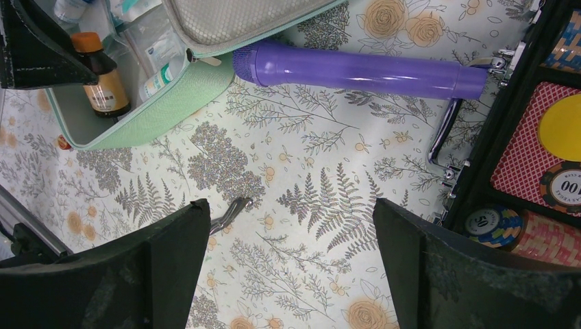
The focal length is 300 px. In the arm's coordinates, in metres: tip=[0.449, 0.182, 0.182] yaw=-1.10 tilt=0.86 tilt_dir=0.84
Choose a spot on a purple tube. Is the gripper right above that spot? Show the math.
Purple tube: at (279, 63)
Spot straight below the gripper: (359, 170)
Error right in the image ≈ -0.070 m
Error up in the image ≈ 0.106 m
Image right, in the arm's axes = (cos(yaw), sin(yaw)) = (cos(-1.10), sin(-1.10)) = (0.454, -0.891)
Image up, in the arm's axes = (-sin(yaw), cos(yaw)) = (0.891, 0.454)
Move = error right · image right + error up · image up = -0.070 · (0.454, -0.891) + 0.106 · (0.891, 0.454) = (0.063, 0.110) m
New position = tip + move = (0.449, 0.182) + (0.063, 0.110) = (0.512, 0.292) m
Distance to move = √(0.063² + 0.110²) = 0.127 m
Lined up (within 0.02 m)? 0.127 ≥ 0.02, so no
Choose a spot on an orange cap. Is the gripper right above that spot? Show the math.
Orange cap: at (88, 44)
Spot straight below the gripper: (359, 170)
Error right in the image ≈ -0.298 m
Error up in the image ≈ 0.145 m
Image right, in the arm's axes = (cos(yaw), sin(yaw)) = (cos(-1.10), sin(-1.10)) = (0.454, -0.891)
Image up, in the arm's axes = (-sin(yaw), cos(yaw)) = (0.891, 0.454)
Move = error right · image right + error up · image up = -0.298 · (0.454, -0.891) + 0.145 · (0.891, 0.454) = (-0.006, 0.331) m
New position = tip + move = (0.449, 0.182) + (-0.006, 0.331) = (0.443, 0.513) m
Distance to move = √((-0.006)² + 0.331²) = 0.331 m
Lined up (within 0.02 m)? 0.331 ≥ 0.02, so no
